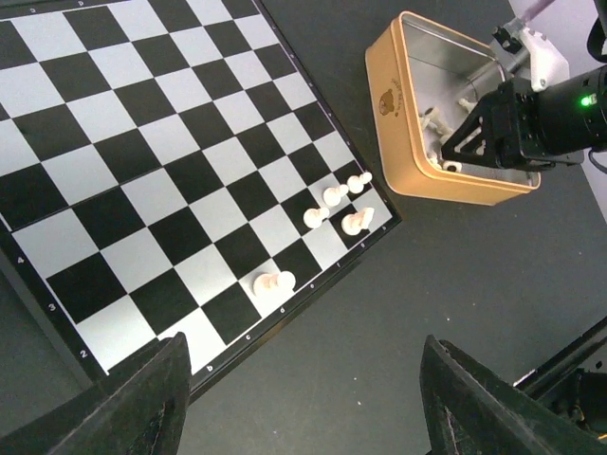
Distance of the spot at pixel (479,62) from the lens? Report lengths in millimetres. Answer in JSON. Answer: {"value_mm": 464}
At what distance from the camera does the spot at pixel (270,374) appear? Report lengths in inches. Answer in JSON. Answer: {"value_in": 11}
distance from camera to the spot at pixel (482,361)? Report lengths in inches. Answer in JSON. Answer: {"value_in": 15}
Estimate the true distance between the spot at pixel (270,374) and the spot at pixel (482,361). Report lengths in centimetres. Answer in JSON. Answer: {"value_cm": 23}
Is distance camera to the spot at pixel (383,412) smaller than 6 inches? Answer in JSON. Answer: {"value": false}
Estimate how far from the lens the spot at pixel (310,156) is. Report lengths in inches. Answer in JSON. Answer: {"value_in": 13}
